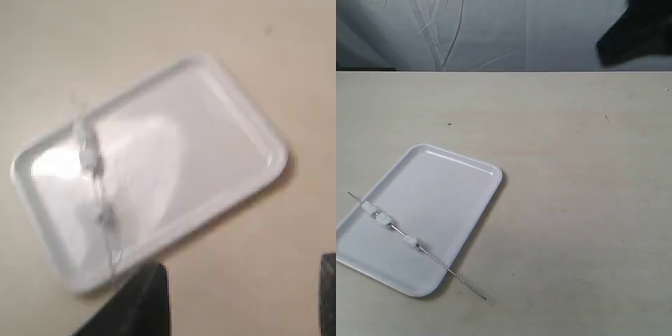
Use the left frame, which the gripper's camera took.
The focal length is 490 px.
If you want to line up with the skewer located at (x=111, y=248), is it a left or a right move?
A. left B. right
A. left
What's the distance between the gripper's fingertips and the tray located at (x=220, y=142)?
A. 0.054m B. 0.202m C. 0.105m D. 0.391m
D. 0.391m
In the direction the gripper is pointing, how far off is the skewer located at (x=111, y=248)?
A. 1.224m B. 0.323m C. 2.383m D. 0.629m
B. 0.323m
